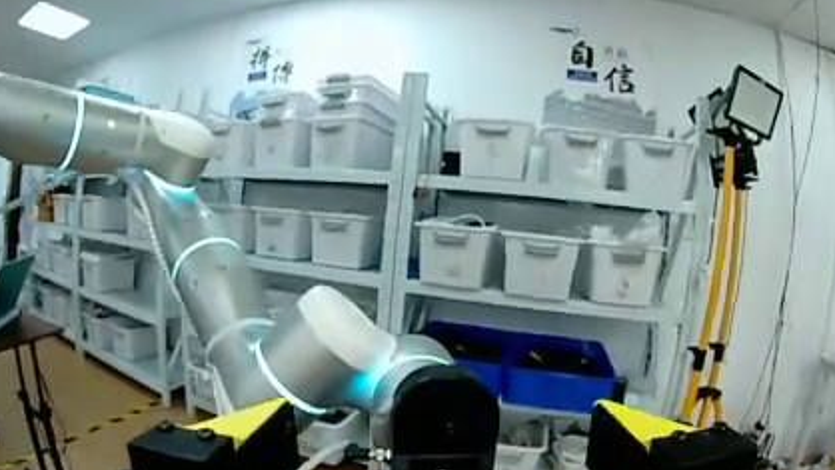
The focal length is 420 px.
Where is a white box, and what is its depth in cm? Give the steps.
Location: (542, 261)
Edges: (506, 262), (574, 270)
Apparent span = √((574 - 506)² + (270 - 262)²) = 68 px
Physical span ≈ 24.3 cm
Depth = focal length · physical span / apparent span = 420 · 24.3 / 68 = 150.1 cm
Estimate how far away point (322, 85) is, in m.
1.712
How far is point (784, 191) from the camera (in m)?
1.747
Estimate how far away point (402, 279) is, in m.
1.652
